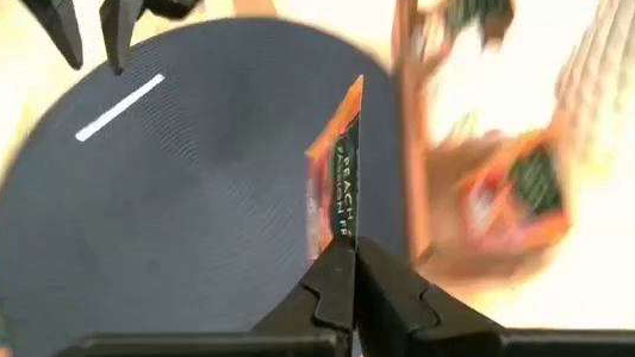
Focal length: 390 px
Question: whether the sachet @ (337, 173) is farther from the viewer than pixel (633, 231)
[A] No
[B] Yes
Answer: [A]

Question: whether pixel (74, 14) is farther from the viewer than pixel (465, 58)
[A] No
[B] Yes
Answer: [A]

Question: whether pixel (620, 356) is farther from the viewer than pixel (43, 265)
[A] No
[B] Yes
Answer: [A]

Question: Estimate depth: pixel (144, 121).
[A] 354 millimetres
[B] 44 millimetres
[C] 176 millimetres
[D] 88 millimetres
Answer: [A]

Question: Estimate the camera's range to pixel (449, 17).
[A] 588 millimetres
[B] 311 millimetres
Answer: [B]

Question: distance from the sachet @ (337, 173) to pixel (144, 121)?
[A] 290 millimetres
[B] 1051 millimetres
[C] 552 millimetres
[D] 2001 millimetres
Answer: [A]

